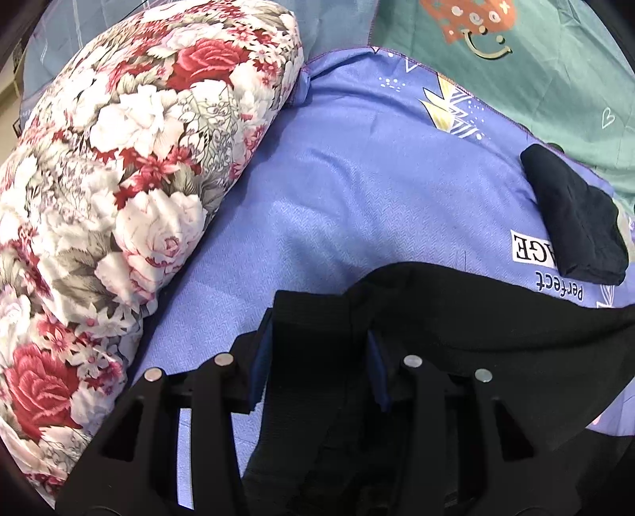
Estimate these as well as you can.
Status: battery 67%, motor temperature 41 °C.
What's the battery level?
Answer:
The battery is at 67%.
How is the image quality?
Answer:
The scene is evenly lit and mostly in focus, with clear colours and patterns.
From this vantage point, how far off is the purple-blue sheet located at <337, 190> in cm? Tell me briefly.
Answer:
Somewhere near 21.5 centimetres.
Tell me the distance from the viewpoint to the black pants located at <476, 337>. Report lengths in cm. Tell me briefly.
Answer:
It's about 11.7 centimetres away.
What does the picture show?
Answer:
Black robot grippers reach over a bed with a patterned blue and green sheet, a floral bundle or pillow, a large black garment and a small folded dark cloth.
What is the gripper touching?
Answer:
The grippers appear to be at the black garment, but it's not clear whether they are gripping it.
